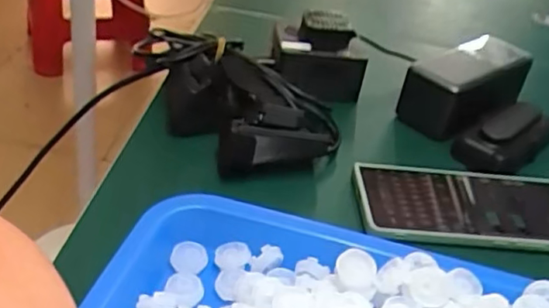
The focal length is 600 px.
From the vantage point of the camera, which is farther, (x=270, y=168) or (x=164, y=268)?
(x=270, y=168)

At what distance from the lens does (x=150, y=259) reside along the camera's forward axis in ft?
1.110

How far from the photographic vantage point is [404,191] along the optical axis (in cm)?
41.6

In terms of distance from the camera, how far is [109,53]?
172.8 cm

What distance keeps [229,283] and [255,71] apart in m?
0.195

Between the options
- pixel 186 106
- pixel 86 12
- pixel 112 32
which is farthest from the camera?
pixel 112 32

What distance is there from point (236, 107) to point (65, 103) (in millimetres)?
1479

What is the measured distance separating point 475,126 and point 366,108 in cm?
9.2

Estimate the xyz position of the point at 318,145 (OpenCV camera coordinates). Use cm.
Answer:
(3.2, -0.6, 44.0)

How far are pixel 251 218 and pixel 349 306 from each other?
0.280 feet

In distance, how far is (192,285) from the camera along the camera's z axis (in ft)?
1.094

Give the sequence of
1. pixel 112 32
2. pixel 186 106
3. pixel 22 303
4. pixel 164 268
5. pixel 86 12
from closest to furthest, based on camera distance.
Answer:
1. pixel 22 303
2. pixel 164 268
3. pixel 186 106
4. pixel 86 12
5. pixel 112 32

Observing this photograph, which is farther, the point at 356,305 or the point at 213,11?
the point at 213,11

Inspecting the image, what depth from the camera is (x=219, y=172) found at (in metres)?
0.453

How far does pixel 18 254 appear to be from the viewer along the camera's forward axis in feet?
0.883

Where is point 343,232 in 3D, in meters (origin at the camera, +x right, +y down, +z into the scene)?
(0.040, 0.046, 0.353)

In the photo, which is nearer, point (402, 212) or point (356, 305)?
point (356, 305)

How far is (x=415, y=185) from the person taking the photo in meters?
0.422

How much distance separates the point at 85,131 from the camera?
1.248 meters

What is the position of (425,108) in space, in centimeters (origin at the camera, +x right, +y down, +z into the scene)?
(12.2, -3.6, 49.6)

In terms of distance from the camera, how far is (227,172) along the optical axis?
449mm

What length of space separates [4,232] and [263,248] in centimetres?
13.8

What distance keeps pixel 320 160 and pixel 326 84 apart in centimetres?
9.5
